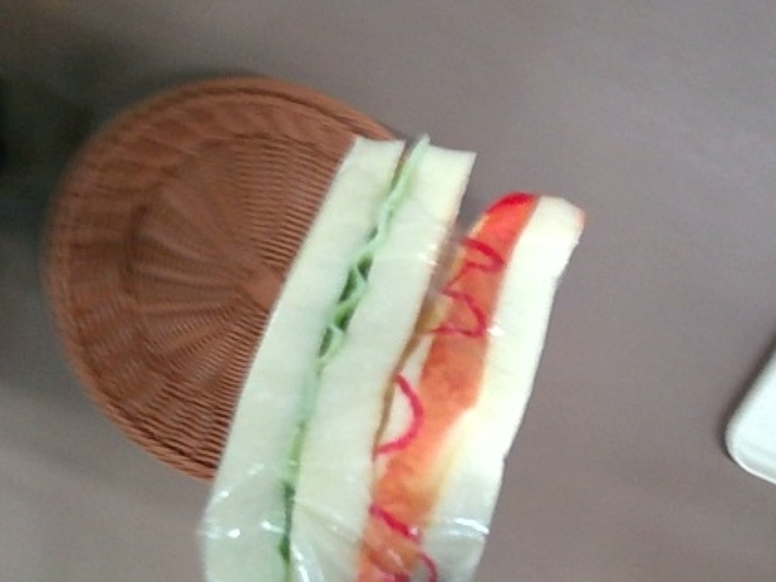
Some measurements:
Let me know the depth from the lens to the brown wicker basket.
approximately 0.512 m

